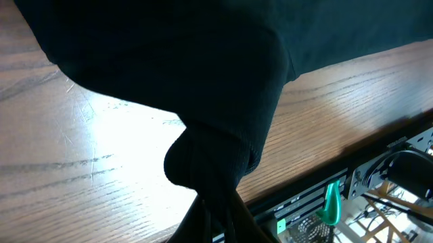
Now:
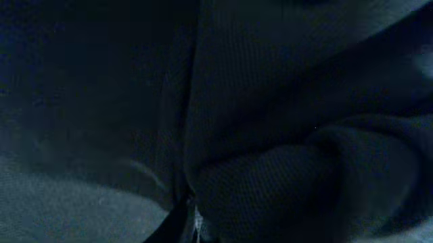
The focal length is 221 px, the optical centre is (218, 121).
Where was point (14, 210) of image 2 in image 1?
out of view
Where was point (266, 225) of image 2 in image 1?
on the gripper
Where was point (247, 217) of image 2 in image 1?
on the gripper
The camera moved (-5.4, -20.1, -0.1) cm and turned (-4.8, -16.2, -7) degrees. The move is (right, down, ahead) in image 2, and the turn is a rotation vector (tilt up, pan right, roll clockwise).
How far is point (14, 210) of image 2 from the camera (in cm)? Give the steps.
In image 1: out of view, so can't triangulate
Estimated depth ≈ 12.1 cm
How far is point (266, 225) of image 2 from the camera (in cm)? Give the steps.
In image 1: it moves with the camera, so can't triangulate
Estimated depth ≈ 6.5 cm
